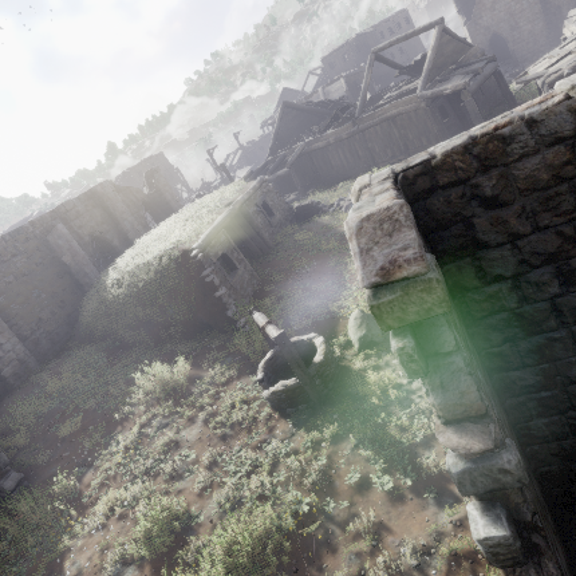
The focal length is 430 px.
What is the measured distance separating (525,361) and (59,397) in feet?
42.9

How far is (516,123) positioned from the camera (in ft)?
13.6

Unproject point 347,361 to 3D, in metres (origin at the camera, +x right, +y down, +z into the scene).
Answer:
(1.46, 1.78, 11.03)

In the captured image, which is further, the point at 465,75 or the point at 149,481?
the point at 465,75

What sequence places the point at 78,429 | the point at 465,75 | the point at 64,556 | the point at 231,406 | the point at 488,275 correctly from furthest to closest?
the point at 465,75, the point at 78,429, the point at 231,406, the point at 64,556, the point at 488,275

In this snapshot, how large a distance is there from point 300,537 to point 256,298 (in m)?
8.84

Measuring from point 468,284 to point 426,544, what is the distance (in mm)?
4120

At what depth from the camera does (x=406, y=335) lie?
11.6ft

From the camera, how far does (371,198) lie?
4.15m

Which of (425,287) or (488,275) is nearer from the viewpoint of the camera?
(425,287)

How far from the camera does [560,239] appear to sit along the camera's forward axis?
462 centimetres

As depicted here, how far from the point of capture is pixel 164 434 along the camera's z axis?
10751 mm

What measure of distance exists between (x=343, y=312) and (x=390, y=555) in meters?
6.91

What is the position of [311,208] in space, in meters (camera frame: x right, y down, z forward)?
(1.11, -4.01, 21.11)

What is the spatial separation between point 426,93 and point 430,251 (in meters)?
21.6

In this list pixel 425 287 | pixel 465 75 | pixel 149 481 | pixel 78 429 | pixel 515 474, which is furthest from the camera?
pixel 465 75

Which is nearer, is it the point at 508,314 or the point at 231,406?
the point at 508,314

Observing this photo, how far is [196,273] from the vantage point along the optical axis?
13703mm

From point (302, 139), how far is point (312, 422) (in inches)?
1033

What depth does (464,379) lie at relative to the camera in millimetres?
3690

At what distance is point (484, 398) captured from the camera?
3.73m

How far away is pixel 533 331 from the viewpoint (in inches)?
205

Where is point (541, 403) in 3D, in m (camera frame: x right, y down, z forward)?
(3.14, 1.41, 5.68)
